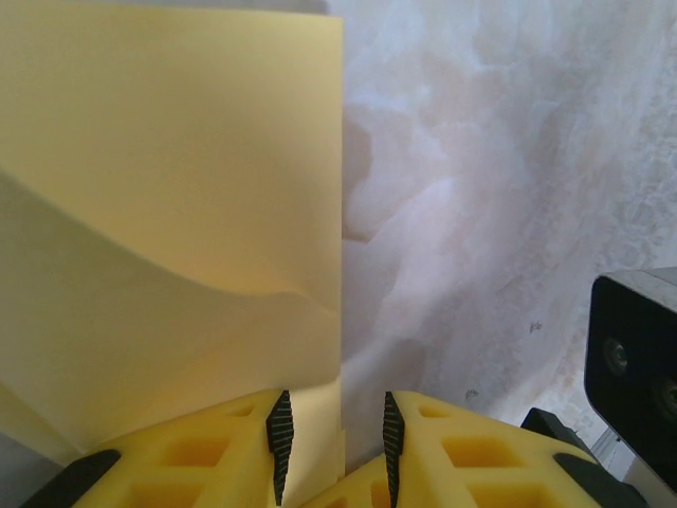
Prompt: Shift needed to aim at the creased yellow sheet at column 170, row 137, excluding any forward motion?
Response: 2.4 cm left, 6.1 cm up

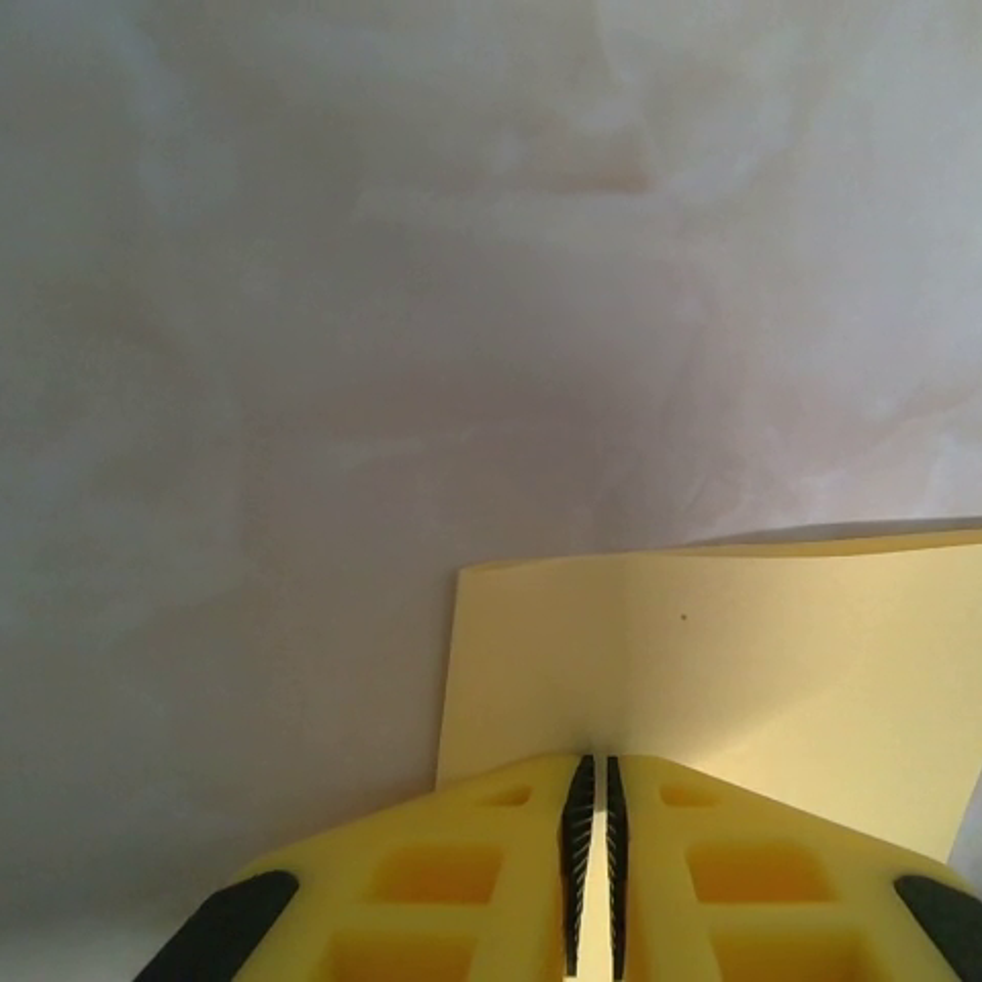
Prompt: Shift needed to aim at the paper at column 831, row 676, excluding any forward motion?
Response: 3.0 cm right, 0.6 cm up

